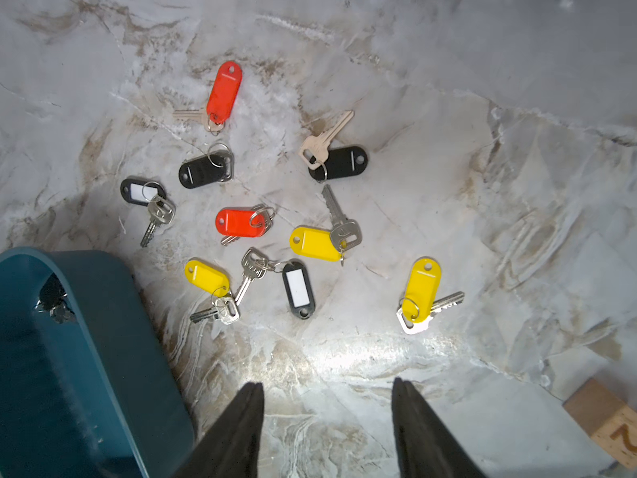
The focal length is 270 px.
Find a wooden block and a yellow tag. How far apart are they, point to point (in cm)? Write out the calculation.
Wooden block: pixel (618, 429), depth ~ 17.2 cm
Yellow tag: pixel (309, 241), depth ~ 23.0 cm
Difference in the image plane ~ 22.9 cm
Depth difference = 23.0 - 17.2 = 5.8 cm
Distance = sqrt(difference in the image plane**2 + depth difference**2) = sqrt(22.9**2 + 5.8**2) = 23.6 cm
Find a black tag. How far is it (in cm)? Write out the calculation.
Position in the image: (346, 162)
Opposite edges: (319, 166), (367, 158)
Apparent size = sqrt((367 - 319)**2 + (166 - 158)**2) = 49 px
Physical size ~ 3.9 cm
Depth = focal length * physical size / apparent size = 270 * 3.9 / 49 = 21.5 cm
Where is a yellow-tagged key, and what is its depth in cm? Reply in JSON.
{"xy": [204, 276], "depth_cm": 25.3}
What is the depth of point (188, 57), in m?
0.24
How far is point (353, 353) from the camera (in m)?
0.23
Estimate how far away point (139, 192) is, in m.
0.26
